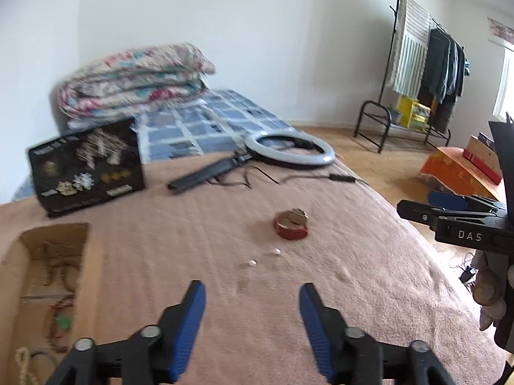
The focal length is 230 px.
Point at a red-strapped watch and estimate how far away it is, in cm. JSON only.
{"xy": [291, 225], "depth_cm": 38.0}
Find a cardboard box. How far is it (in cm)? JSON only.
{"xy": [92, 262], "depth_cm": 24.7}
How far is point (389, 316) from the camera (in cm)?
26.8
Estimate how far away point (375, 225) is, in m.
0.410
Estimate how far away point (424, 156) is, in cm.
182.4
